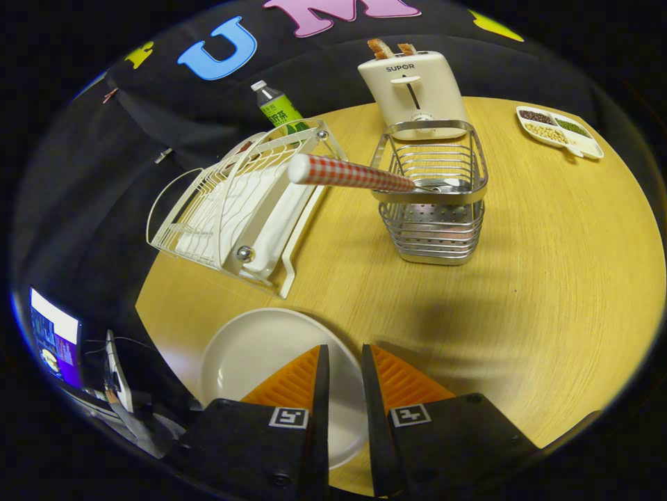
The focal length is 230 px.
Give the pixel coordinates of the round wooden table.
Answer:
[554,278]

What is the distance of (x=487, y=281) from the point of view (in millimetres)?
155

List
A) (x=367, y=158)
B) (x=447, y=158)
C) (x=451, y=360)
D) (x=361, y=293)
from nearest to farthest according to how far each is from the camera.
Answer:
(x=451, y=360) → (x=361, y=293) → (x=447, y=158) → (x=367, y=158)

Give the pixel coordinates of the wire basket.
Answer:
(433, 209)

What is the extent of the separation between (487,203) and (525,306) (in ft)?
0.437

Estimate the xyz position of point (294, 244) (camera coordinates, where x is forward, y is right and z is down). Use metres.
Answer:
(0.264, -0.046, -0.008)

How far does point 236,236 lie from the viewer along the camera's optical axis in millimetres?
358

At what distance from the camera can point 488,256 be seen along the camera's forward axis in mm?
167

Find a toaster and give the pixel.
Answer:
(415, 91)

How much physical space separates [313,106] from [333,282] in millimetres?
654

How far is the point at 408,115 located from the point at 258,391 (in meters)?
0.366

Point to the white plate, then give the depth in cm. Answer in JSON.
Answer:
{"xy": [256, 354], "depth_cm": 19.5}

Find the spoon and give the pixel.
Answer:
(349, 174)

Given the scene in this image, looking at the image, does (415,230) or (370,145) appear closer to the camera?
(415,230)

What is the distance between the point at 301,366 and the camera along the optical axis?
0.363 ft

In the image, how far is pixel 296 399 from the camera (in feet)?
0.257

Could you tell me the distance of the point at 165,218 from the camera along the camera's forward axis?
823 mm

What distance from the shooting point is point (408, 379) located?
91mm

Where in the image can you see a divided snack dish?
[560,130]

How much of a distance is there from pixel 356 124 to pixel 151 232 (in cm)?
94.7

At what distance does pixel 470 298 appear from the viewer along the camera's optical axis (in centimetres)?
15.3

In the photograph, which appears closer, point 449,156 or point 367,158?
point 449,156

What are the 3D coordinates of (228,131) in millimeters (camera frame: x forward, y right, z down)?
(725, -429, -553)
